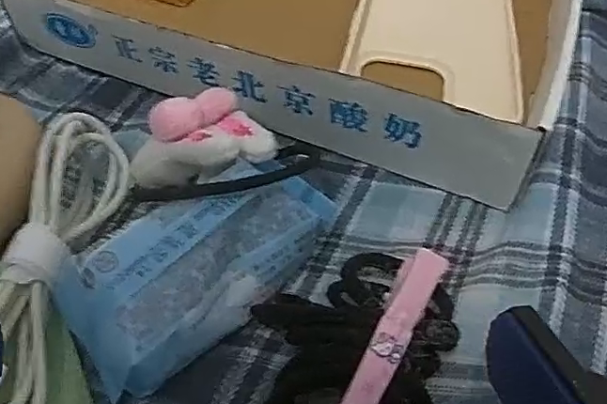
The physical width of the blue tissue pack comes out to 1.5 in.
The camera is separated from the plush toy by 6.7 in.
